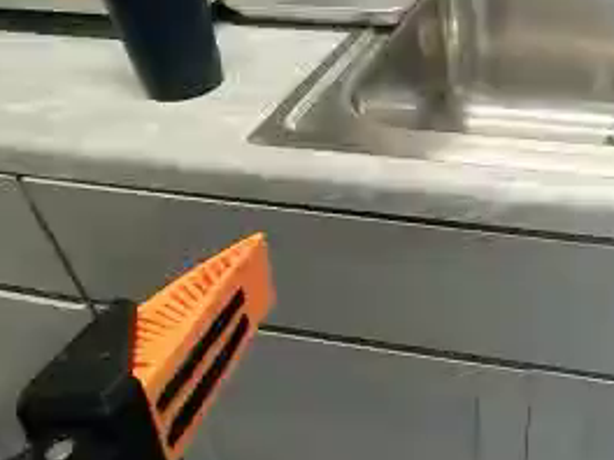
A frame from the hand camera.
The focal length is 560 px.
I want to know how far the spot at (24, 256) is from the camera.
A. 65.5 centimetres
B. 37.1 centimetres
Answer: A
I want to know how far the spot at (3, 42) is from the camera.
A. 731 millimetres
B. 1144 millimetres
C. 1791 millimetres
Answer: A
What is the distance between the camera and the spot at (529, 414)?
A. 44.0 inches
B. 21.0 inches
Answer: B
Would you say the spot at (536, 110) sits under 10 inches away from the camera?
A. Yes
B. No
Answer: B
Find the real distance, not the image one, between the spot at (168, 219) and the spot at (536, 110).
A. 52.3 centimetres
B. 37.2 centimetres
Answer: A
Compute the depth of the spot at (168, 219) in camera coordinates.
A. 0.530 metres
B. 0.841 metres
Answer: A
